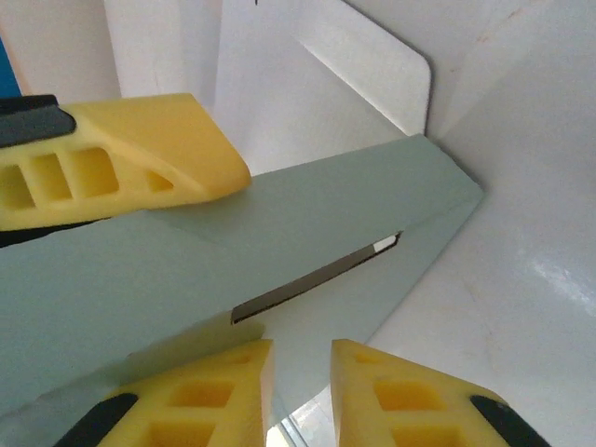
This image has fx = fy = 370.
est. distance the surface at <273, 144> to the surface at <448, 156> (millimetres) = 125
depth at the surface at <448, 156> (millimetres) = 125
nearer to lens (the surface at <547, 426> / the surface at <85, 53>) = surface at <547, 426>
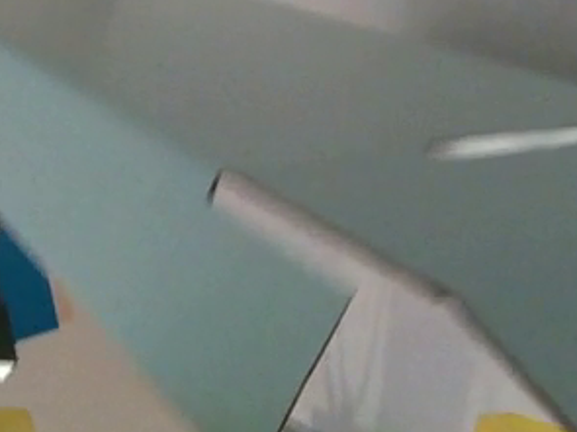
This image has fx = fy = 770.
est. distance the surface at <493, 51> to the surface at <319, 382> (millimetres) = 308
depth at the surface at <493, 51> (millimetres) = 370
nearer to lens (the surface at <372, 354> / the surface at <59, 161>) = surface at <59, 161>
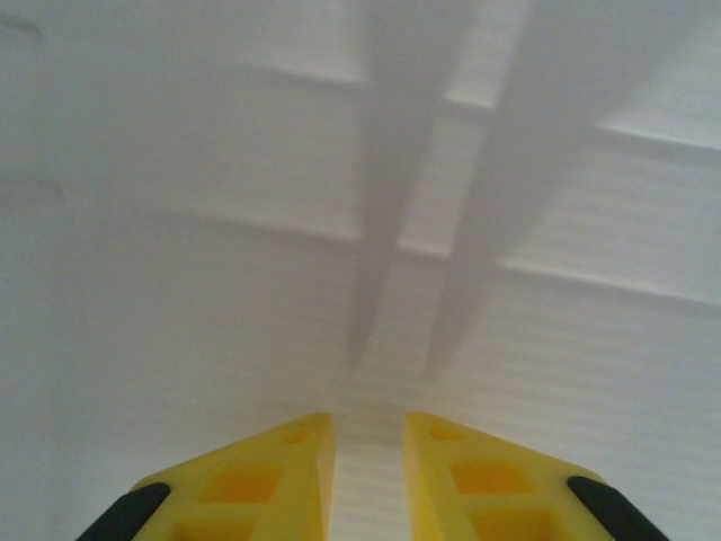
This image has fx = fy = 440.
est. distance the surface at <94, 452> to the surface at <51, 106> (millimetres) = 80
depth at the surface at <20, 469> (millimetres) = 105
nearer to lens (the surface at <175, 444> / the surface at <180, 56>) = surface at <180, 56>
